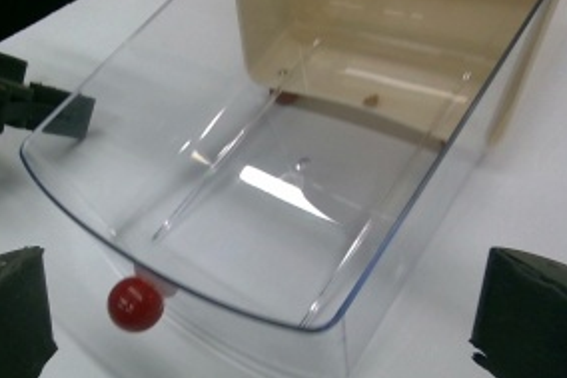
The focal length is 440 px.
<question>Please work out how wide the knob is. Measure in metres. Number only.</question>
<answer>0.016</answer>
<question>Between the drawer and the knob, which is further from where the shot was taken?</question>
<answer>drawer</answer>
